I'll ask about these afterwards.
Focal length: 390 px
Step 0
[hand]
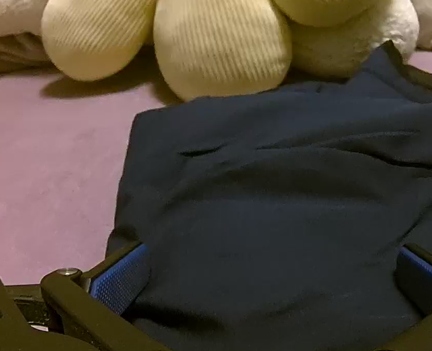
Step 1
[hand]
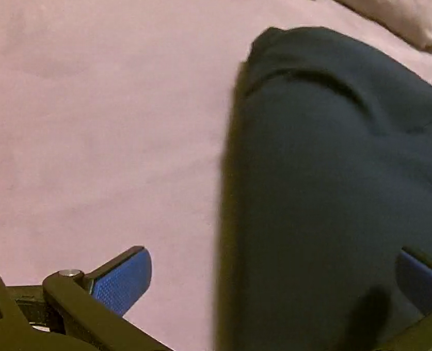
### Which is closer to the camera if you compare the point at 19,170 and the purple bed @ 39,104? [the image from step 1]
the point at 19,170

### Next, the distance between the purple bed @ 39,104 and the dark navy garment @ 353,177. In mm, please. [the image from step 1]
roughly 235mm

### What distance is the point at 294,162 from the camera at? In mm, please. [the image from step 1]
roughly 220mm

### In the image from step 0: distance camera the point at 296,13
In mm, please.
roughly 348mm

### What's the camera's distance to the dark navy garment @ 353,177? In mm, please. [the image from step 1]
roughly 206mm

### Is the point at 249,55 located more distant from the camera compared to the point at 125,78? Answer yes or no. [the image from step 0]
no

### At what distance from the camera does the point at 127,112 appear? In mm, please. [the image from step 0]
roughly 395mm

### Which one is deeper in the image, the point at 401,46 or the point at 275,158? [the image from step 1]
the point at 401,46

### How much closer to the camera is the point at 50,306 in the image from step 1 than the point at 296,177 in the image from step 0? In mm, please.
72mm

